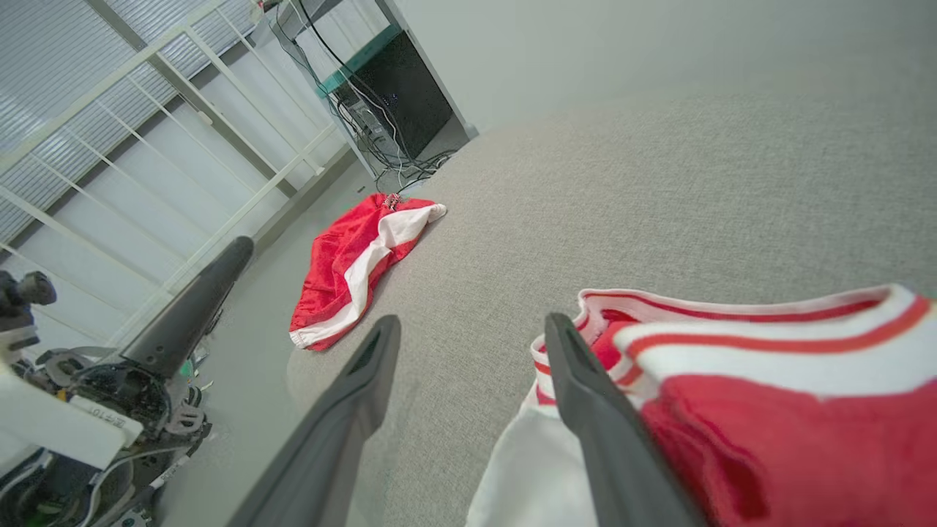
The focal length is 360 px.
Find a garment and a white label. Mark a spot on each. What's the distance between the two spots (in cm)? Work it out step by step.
Garment: pixel (369, 238), depth: about 41.1 cm
White label: pixel (102, 412), depth: about 14.4 cm
Difference in the image plane: about 11.8 cm
Depth difference = 41.1 - 14.4 = 26.7 cm
Straight-line distance = sqrt(difference in the image plane^2 + depth difference^2) = sqrt(11.8^2 + 26.7^2) = 29.2 cm
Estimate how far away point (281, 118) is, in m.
1.925
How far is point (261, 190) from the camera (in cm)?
195.9
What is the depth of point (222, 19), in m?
1.646
